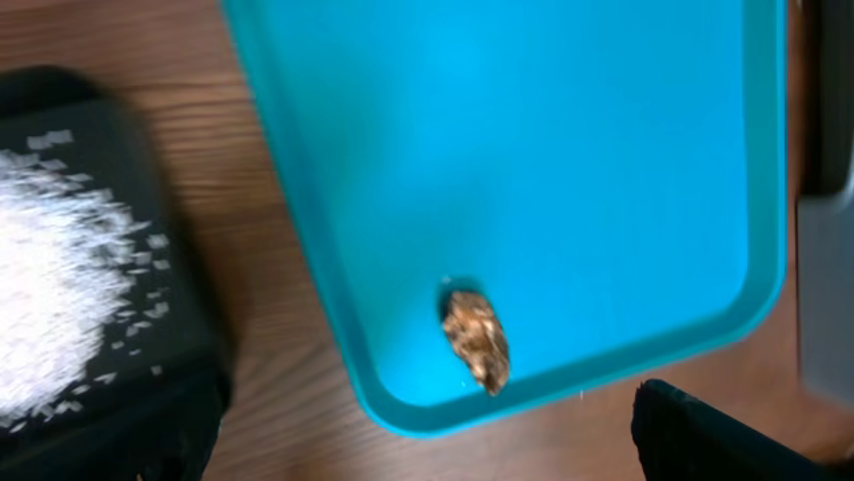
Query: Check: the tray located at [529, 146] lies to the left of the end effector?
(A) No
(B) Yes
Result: (A)
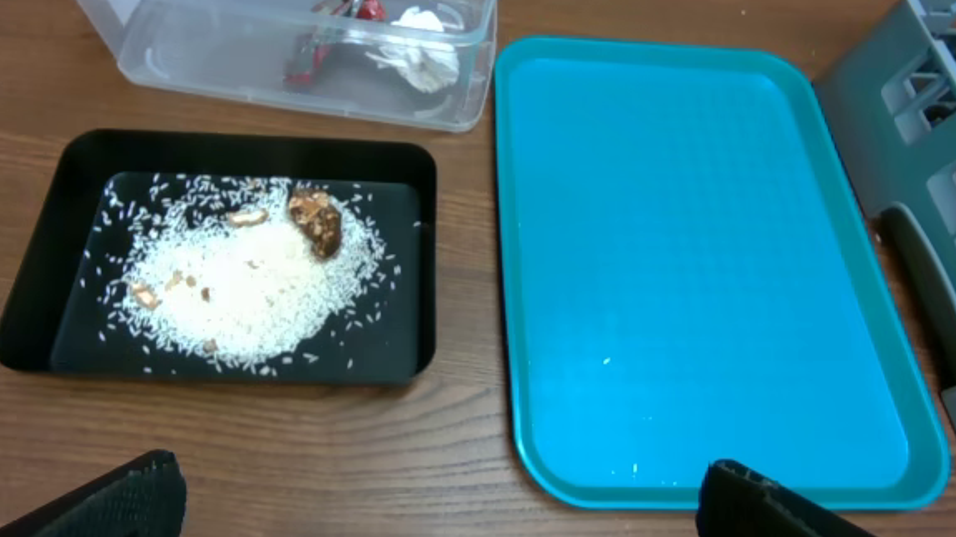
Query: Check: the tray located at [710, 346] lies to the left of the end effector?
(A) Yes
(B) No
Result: (B)
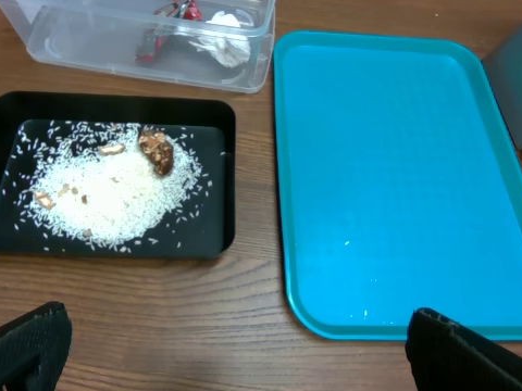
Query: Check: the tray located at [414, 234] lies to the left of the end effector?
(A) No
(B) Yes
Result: (A)
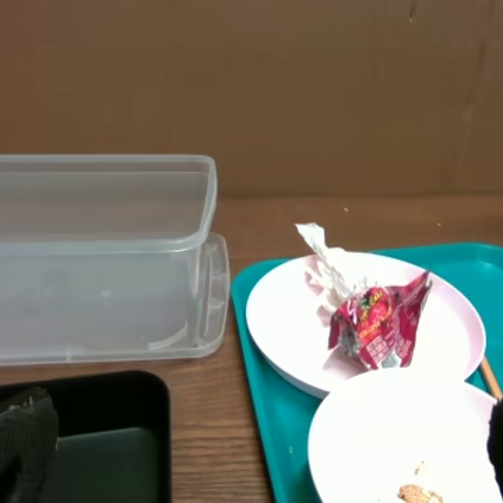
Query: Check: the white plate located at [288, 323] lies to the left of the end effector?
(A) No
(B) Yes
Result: (A)
